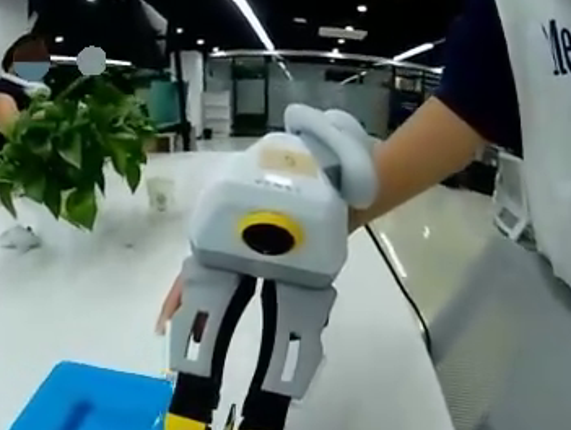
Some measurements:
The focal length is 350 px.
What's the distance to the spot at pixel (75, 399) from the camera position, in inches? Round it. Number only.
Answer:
10
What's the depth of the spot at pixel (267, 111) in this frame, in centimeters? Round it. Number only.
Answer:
620
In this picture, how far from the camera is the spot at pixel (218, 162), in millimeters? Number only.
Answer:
1460
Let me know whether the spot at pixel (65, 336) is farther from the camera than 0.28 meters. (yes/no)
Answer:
Yes
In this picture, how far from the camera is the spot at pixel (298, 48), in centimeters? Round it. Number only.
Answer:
587
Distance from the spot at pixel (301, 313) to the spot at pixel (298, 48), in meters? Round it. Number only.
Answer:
6.52
